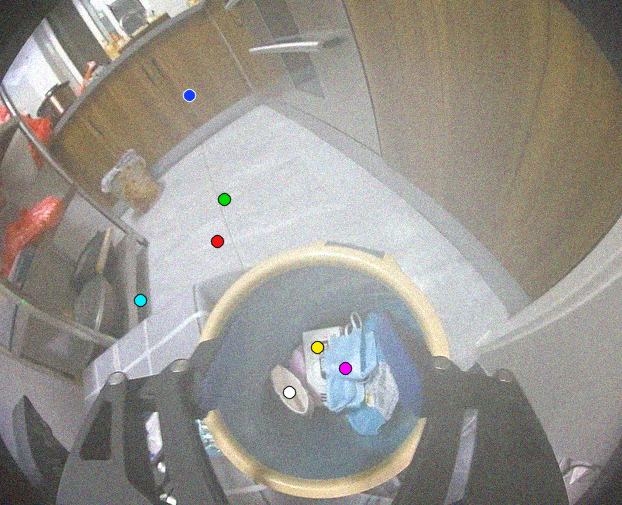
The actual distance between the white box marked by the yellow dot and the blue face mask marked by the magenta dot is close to 9.6 cm.
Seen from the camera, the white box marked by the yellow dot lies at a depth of 36.7 cm.
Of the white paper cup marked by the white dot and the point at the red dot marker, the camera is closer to the white paper cup marked by the white dot.
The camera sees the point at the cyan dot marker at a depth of 73.5 cm.
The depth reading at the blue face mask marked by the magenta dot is 27.7 cm.
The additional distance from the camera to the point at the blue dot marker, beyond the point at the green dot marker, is 14.1 cm.
